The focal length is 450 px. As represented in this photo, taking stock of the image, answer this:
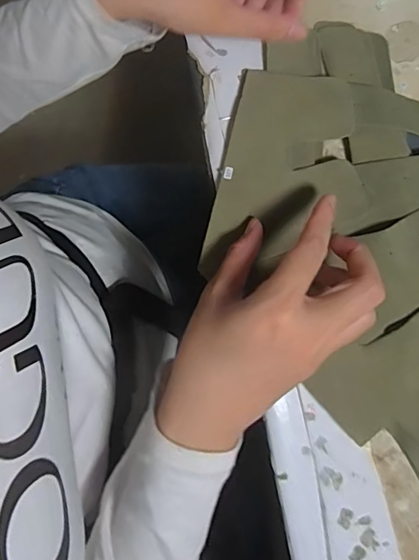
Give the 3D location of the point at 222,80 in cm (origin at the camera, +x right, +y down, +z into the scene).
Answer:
(1.0, -14.6, 29.8)

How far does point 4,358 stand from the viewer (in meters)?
0.214

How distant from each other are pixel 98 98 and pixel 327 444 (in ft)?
3.223

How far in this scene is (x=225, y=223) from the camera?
1.002 ft

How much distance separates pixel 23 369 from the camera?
0.222 metres

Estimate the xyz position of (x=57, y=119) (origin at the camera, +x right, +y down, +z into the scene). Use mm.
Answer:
(-384, -415, 1078)

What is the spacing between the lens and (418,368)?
12.24 inches

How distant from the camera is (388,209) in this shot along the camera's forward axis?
302mm

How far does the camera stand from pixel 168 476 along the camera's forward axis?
10.86 inches

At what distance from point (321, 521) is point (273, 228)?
17.9 cm

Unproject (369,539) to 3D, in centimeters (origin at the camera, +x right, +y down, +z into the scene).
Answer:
(9.9, 14.3, 33.8)

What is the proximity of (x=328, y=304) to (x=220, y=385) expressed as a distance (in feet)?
0.224

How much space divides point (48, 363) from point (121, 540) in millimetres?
119

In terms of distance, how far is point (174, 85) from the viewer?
103.9 cm

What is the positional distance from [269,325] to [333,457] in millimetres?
132

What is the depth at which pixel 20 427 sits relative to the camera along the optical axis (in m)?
0.220

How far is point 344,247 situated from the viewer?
0.269m

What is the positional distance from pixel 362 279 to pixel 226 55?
0.586ft
